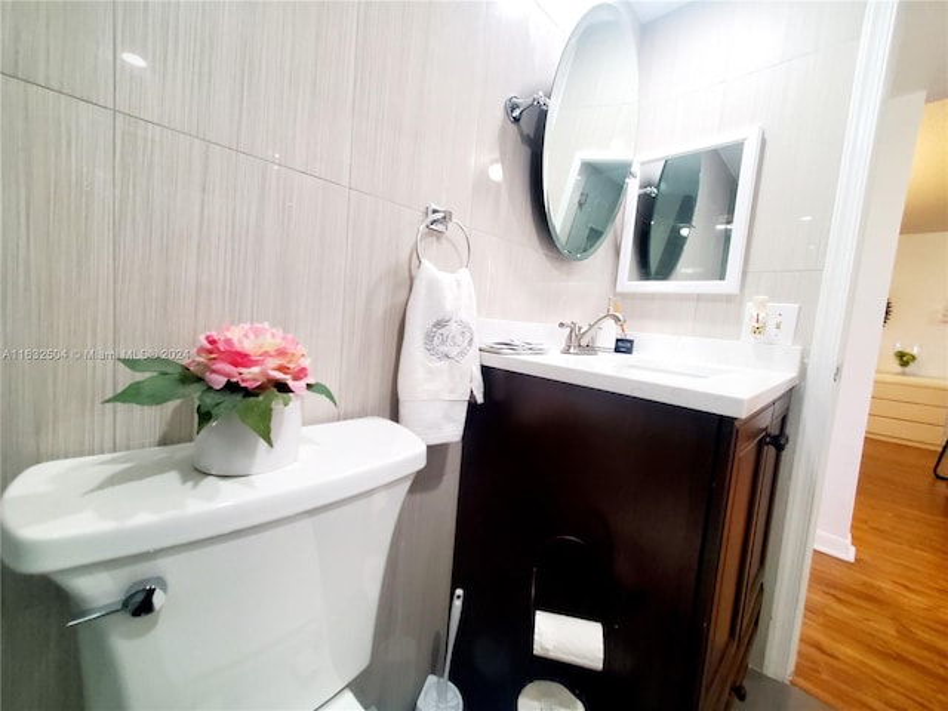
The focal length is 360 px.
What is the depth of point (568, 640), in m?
0.66
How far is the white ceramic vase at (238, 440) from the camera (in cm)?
44.0
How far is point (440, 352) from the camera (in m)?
0.73
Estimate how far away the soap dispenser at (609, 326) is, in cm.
128.6
